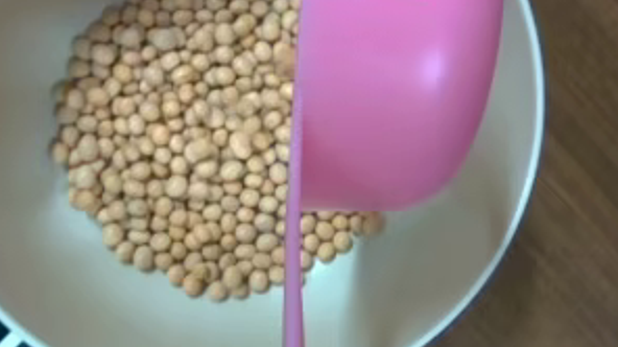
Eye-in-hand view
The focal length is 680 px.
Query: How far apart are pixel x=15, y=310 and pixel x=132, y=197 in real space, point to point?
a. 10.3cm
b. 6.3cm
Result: b
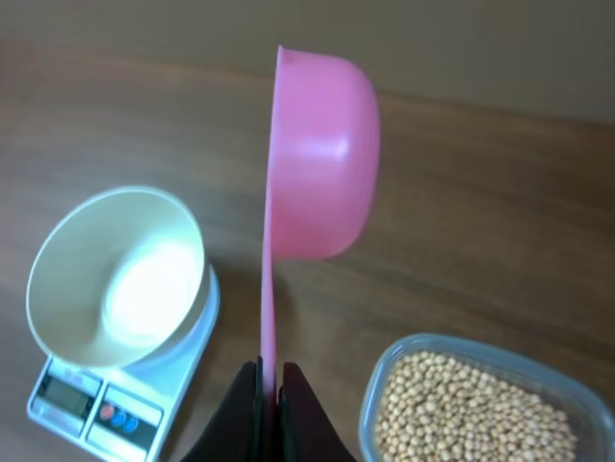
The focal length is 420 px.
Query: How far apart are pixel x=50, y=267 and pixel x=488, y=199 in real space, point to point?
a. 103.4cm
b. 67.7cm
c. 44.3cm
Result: c
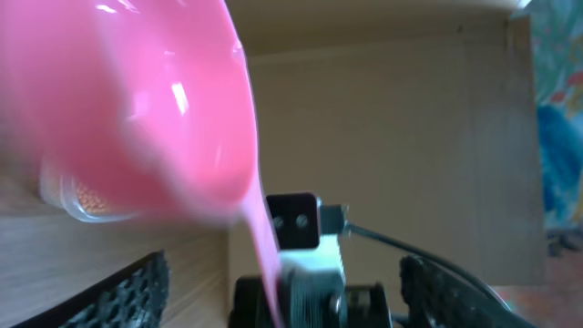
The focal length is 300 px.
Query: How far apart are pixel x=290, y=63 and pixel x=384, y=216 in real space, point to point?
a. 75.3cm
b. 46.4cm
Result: b
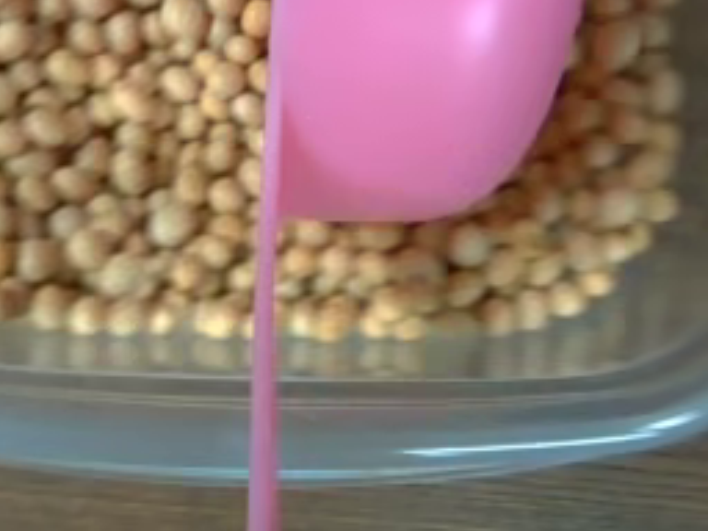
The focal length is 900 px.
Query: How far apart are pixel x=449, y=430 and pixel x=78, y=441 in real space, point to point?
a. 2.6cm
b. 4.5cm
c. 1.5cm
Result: b
